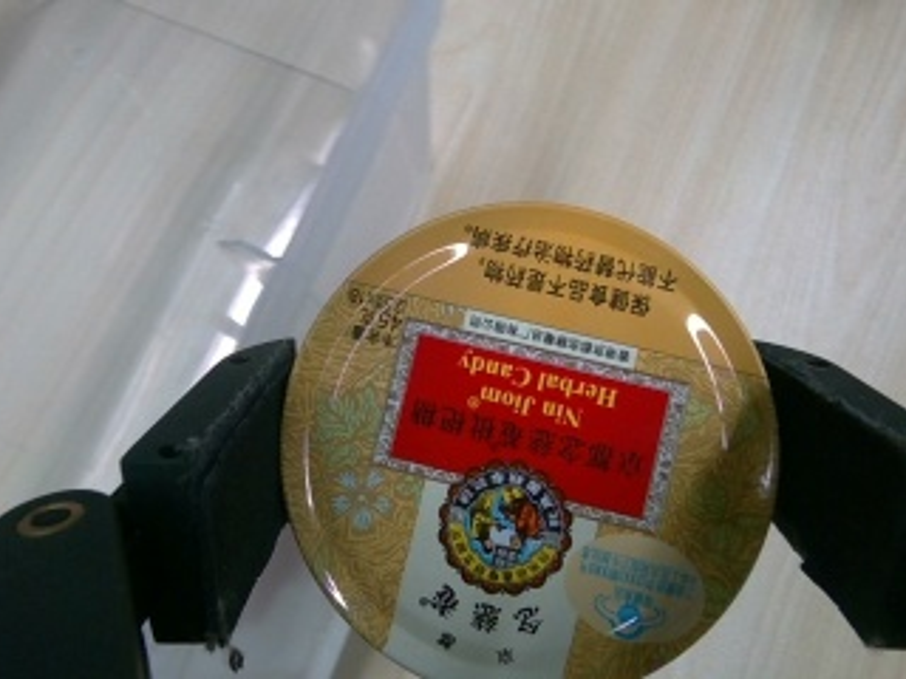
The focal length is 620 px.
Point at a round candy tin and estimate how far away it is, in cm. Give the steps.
Pixel: (528, 459)
Edges: (283, 444), (773, 436)
Size in the image = √((773 - 283)² + (444 - 436)²) = 490 px
Real size ≈ 6.6 cm
Depth = focal length × real size / size in the image = 620 × 6.6 / 490 = 8.4 cm
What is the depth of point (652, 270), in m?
0.08
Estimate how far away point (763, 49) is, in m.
0.25
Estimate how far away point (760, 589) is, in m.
0.21
